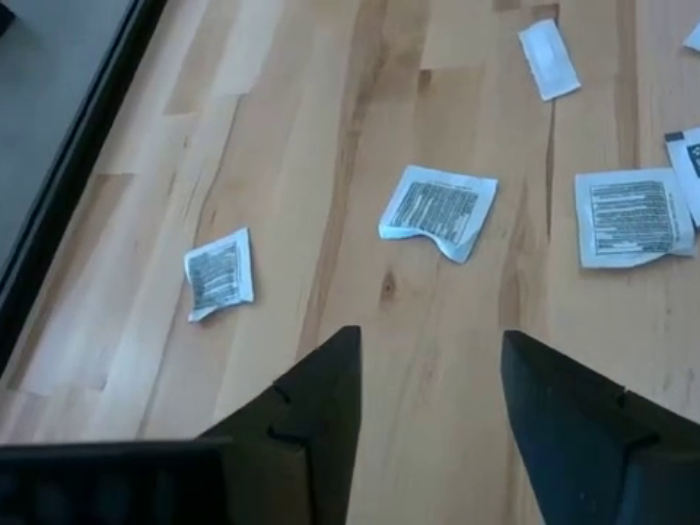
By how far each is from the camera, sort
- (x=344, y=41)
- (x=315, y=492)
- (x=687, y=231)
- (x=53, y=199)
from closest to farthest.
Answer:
(x=315, y=492), (x=687, y=231), (x=344, y=41), (x=53, y=199)

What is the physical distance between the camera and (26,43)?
2524 millimetres

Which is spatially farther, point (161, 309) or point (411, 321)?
point (161, 309)

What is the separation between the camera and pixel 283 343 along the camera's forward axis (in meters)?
0.27

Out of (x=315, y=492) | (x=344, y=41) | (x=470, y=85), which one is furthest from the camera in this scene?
(x=344, y=41)

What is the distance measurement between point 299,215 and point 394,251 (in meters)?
0.07

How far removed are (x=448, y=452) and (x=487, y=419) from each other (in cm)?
2.4

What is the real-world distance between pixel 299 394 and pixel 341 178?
0.24 m

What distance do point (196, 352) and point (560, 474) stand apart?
255 millimetres

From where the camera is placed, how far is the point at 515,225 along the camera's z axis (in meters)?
0.24

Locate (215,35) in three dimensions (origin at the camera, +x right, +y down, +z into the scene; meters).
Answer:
(-0.115, -0.196, 0.419)

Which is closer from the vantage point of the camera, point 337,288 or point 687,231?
point 687,231

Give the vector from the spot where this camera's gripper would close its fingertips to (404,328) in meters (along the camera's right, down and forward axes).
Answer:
(0.009, 0.015, 0.139)

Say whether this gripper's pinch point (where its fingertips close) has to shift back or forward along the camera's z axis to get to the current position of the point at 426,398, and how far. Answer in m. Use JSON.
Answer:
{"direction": "forward", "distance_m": 0.120}

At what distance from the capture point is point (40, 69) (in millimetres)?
2374

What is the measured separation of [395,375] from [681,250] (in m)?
0.15

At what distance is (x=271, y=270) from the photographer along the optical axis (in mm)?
296

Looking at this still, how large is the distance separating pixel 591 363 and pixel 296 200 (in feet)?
0.65

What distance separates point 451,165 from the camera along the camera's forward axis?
0.902 ft

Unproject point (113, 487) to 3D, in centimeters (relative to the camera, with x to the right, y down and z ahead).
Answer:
(-1.8, 1.7, 3.8)

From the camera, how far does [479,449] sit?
21.0 centimetres

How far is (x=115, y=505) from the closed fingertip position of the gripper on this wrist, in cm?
8.0

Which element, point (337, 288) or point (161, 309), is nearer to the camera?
point (337, 288)

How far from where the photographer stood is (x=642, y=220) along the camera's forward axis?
21.7 cm

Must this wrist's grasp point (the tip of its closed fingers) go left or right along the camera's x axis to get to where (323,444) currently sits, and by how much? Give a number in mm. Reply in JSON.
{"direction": "left", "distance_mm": 24}

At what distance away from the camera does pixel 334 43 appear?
14.05 inches

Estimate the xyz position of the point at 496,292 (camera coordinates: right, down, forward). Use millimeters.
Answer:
(75, 15, 235)
